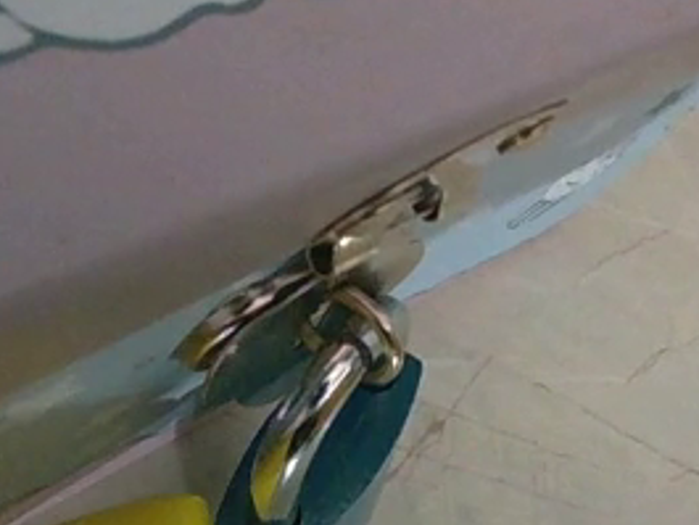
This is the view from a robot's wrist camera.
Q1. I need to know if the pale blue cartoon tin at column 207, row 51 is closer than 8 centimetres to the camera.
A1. yes

